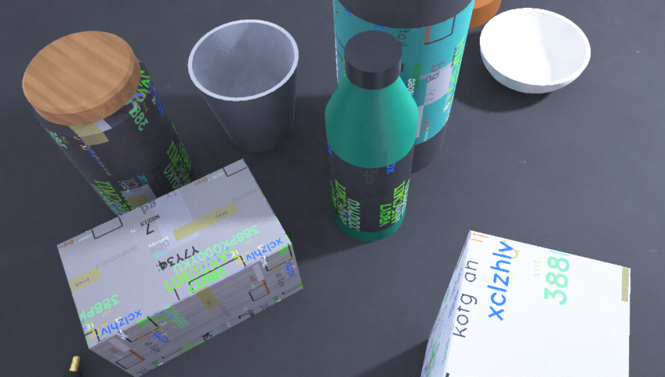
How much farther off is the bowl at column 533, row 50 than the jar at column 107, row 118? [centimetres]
Approx. 17.0 centimeters.

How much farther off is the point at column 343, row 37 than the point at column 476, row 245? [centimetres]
Approx. 11.4 centimeters.

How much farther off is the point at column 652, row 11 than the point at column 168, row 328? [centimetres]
Approx. 19.1 centimeters.

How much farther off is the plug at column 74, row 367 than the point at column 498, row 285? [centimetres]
Approx. 14.6 centimeters.

